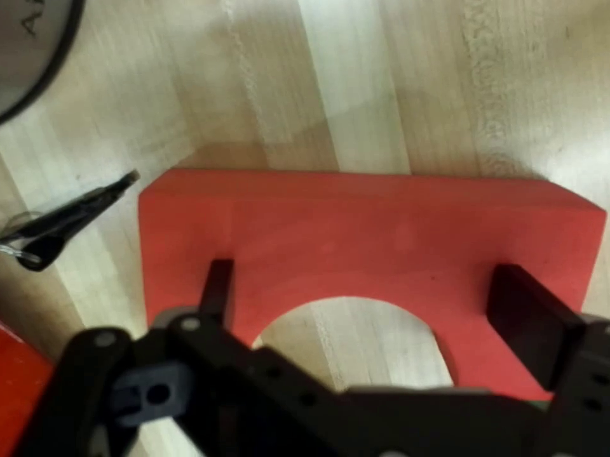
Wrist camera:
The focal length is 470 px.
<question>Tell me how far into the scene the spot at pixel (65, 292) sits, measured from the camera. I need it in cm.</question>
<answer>20.9 centimeters</answer>
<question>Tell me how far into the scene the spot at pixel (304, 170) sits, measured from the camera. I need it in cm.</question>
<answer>18.6 centimeters</answer>
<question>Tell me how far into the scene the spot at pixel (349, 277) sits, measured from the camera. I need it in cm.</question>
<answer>16.2 centimeters</answer>
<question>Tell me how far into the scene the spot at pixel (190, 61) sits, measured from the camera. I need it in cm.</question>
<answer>17.2 centimeters</answer>
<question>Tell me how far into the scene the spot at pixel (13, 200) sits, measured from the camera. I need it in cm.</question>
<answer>19.4 centimeters</answer>
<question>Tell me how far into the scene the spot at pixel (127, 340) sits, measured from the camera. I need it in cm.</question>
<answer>10.3 centimeters</answer>
